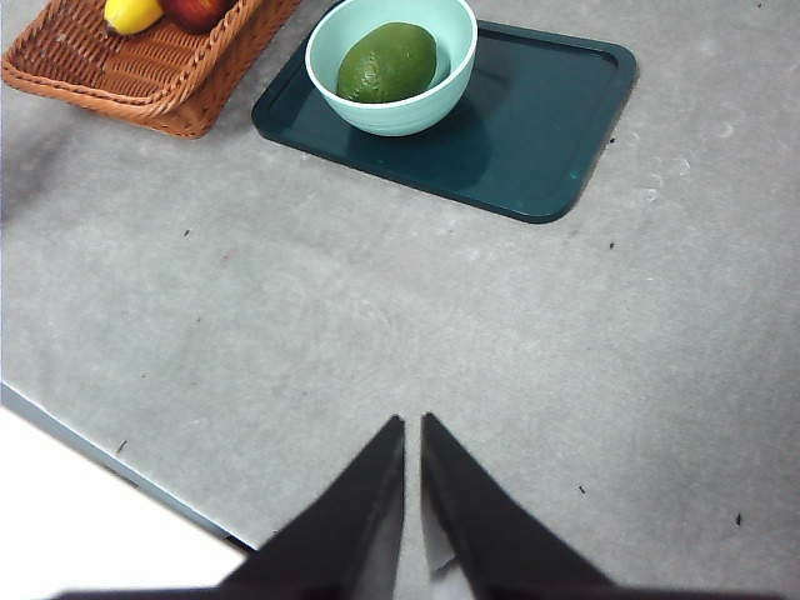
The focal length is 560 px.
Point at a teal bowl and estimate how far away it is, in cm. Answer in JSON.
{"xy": [334, 48], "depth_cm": 41.2}
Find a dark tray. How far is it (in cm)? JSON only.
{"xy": [538, 113], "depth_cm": 41.2}
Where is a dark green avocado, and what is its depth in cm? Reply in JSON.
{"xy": [389, 64], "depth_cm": 38.7}
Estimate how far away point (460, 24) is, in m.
0.39
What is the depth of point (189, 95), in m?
0.41
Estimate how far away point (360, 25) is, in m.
0.42
